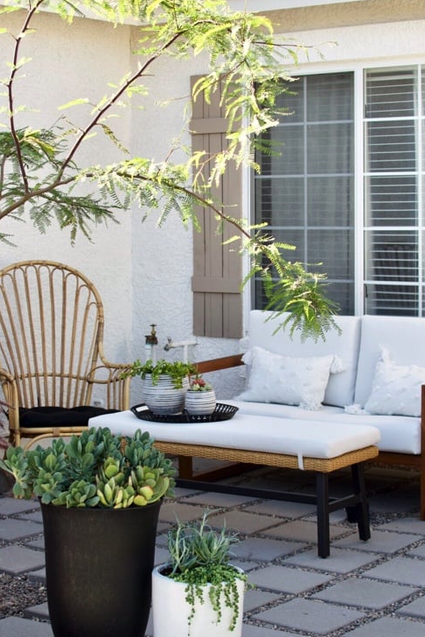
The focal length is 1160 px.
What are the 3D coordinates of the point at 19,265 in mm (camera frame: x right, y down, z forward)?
(-1176, -322, 7088)

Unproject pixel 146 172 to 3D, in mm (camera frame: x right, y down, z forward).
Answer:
(-235, -517, 4127)

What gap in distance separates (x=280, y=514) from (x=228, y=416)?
62 cm

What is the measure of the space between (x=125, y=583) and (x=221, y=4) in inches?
89.9

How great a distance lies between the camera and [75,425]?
6505 mm

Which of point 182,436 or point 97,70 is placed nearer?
point 182,436

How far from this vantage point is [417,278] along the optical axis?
693cm

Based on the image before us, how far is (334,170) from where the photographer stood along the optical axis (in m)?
7.16

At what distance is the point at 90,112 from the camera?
25.5ft

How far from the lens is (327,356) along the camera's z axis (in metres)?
6.78

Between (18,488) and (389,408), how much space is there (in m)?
3.16

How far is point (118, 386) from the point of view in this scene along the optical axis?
25.2 ft

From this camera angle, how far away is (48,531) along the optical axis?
3646mm

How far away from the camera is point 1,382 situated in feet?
21.6

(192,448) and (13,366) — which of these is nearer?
(192,448)

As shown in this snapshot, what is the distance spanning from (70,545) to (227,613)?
1.75 feet

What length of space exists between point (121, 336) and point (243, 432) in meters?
2.56

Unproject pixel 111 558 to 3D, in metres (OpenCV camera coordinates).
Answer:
(-0.31, 0.73, 3.54)

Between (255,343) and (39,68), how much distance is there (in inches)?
86.4

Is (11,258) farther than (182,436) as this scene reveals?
Yes

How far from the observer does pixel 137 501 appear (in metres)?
3.54
